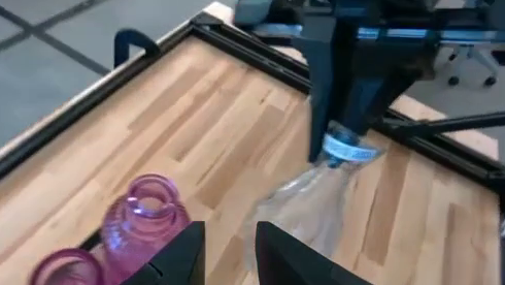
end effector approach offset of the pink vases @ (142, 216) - 0.074 m
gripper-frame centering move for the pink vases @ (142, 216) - 0.045 m to the left, then 0.029 m down
